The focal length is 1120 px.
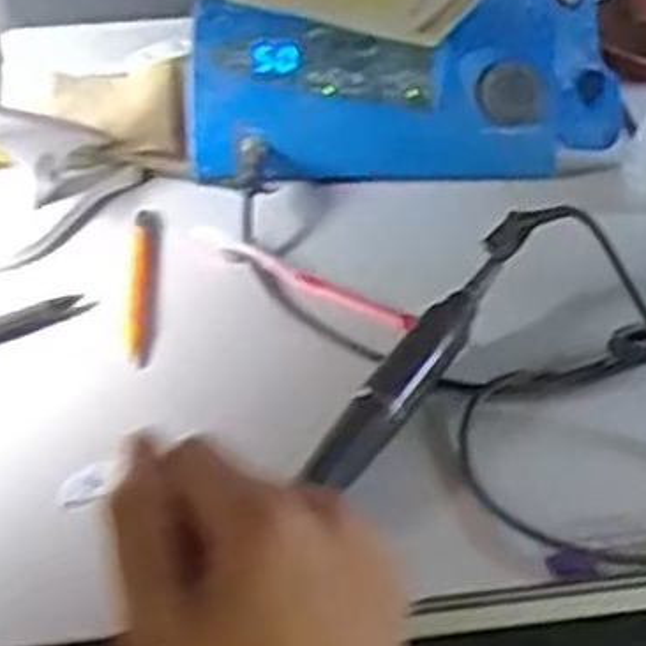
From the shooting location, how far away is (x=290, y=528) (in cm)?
31.8

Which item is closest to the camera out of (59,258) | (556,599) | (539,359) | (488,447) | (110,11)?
(556,599)

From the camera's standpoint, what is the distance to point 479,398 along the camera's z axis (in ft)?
1.675

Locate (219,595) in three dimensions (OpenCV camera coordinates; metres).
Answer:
(-0.029, 0.076, 0.311)

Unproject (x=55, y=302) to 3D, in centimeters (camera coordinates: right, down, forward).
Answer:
(-13.5, -1.0, 58.1)

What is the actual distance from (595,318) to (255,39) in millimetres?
238

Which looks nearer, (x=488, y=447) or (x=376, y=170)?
(x=488, y=447)

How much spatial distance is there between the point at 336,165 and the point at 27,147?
6.68 inches

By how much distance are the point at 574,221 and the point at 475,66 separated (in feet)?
0.406

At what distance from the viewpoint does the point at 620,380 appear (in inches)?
20.40

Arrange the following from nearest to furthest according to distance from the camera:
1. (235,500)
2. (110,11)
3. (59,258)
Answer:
(235,500)
(59,258)
(110,11)

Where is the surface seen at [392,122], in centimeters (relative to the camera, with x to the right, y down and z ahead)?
(3.9, -11.1, 63.6)

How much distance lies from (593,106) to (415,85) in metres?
0.106

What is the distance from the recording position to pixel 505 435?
498 millimetres

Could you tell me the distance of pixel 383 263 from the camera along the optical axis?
2.083 ft

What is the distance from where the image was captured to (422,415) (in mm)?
507

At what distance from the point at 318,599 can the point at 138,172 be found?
0.394 m

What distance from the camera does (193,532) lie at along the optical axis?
328 mm

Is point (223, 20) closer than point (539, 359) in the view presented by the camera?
No

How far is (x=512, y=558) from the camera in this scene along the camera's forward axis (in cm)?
45.0

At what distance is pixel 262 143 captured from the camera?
2.065 feet

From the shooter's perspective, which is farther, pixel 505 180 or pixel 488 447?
pixel 505 180
